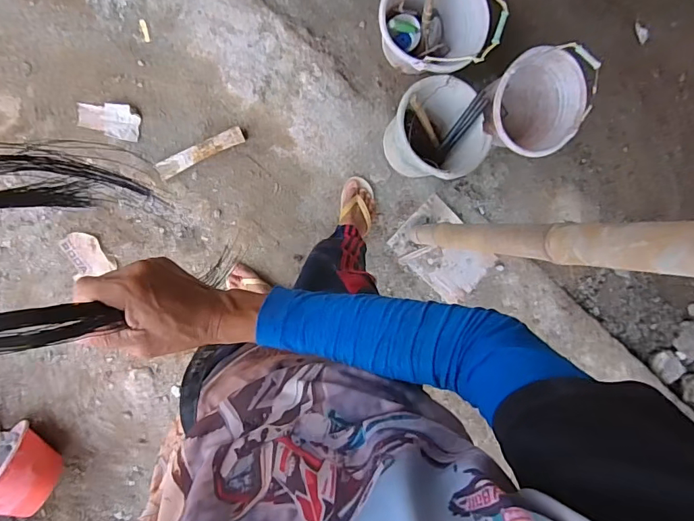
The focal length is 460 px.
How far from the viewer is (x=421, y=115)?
1227 millimetres

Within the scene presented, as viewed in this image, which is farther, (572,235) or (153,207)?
(153,207)

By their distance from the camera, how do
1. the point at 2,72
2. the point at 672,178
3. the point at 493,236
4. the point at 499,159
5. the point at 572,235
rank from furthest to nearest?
the point at 672,178, the point at 499,159, the point at 2,72, the point at 493,236, the point at 572,235

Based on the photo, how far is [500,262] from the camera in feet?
4.807

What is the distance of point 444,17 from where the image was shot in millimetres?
1315

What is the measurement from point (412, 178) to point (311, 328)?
3.397ft

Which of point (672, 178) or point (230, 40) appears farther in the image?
point (672, 178)

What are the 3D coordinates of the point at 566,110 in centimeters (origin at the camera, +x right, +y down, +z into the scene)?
(61.1, -42.1, 134.1)

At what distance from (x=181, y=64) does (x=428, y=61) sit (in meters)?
0.668

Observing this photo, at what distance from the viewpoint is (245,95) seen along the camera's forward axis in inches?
49.94

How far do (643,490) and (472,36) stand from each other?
128.5cm

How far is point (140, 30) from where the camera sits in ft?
3.965

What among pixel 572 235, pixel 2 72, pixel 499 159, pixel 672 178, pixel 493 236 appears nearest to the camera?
pixel 572 235

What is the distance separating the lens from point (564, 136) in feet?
4.351

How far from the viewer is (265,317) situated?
15.88 inches

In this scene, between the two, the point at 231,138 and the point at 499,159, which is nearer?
the point at 231,138

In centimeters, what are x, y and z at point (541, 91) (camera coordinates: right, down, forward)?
(56.1, -49.1, 138.6)

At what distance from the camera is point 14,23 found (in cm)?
115.7

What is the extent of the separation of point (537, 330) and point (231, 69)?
48.47 inches

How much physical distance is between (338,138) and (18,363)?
1.123 m

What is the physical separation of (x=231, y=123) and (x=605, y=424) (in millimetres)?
1206

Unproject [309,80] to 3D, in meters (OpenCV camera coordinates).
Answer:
(-0.110, -0.508, 1.293)

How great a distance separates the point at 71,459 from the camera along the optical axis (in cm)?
130.6
